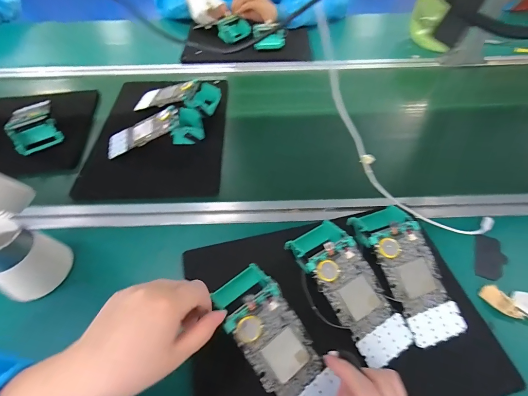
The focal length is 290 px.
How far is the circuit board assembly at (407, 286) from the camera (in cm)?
36.5
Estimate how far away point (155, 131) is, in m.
0.520
